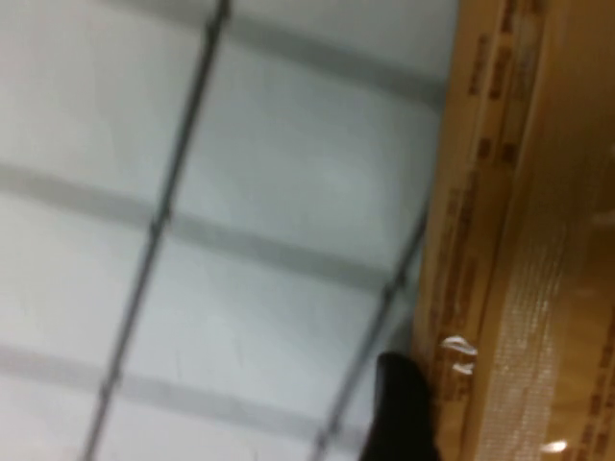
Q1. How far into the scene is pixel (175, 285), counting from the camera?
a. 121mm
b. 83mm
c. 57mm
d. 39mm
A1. a

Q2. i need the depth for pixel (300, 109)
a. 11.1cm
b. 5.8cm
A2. a

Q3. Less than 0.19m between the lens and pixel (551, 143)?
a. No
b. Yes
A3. b

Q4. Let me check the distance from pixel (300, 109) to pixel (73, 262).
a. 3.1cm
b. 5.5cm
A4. b

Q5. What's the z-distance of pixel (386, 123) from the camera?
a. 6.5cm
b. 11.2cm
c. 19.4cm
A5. b

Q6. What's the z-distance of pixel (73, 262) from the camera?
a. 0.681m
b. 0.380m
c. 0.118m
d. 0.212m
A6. c

